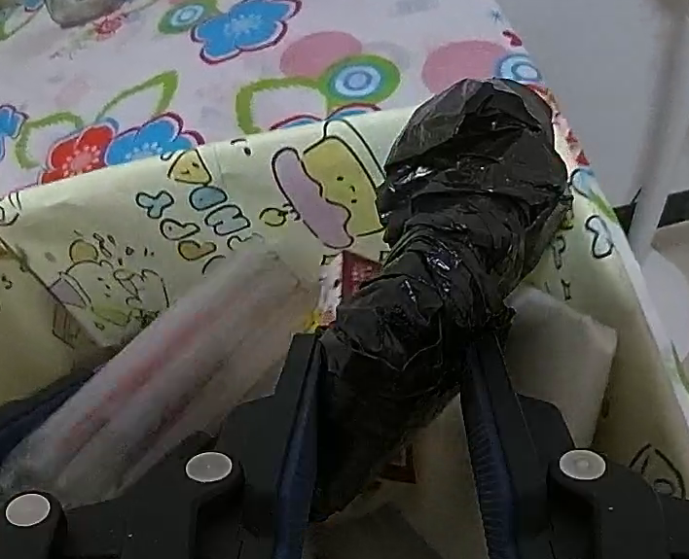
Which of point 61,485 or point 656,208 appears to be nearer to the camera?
point 61,485

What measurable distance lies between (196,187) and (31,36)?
467mm

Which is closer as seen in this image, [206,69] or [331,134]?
[331,134]

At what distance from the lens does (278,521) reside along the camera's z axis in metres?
0.077

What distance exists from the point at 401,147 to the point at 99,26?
44.9 centimetres

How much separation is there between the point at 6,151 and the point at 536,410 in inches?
16.25

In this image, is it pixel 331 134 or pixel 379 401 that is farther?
pixel 331 134

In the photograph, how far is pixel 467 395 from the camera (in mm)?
106

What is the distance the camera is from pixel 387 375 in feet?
0.350

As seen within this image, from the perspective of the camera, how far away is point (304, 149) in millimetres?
166

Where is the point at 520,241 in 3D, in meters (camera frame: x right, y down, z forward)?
(0.034, -0.007, 0.114)

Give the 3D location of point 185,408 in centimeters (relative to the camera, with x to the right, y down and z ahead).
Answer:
(-4.3, 3.6, 15.7)

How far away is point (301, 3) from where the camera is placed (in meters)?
0.411

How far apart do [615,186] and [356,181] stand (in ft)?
2.901

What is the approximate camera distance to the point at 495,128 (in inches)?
4.73

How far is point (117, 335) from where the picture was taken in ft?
0.741

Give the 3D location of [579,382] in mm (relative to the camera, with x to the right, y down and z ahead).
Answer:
(47, 22, 114)

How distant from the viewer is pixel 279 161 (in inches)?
6.64

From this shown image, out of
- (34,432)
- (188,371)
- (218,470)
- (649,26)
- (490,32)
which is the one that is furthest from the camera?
(649,26)

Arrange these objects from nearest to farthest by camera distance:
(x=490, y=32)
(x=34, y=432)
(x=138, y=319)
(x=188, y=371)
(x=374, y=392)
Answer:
(x=374, y=392), (x=34, y=432), (x=188, y=371), (x=138, y=319), (x=490, y=32)

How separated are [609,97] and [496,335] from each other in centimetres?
79.7

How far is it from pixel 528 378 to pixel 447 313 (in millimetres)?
27

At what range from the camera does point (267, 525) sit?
7.7 cm
